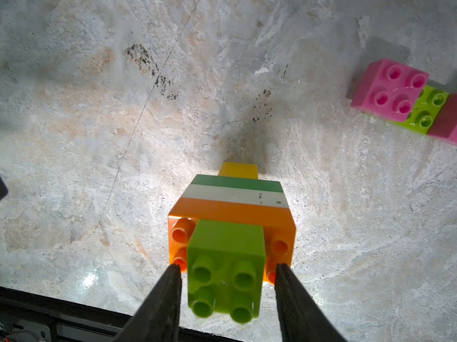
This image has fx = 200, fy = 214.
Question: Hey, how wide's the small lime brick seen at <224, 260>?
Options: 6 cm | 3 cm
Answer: 3 cm

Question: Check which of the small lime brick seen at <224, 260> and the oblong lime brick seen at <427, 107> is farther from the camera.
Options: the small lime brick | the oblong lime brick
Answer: the oblong lime brick

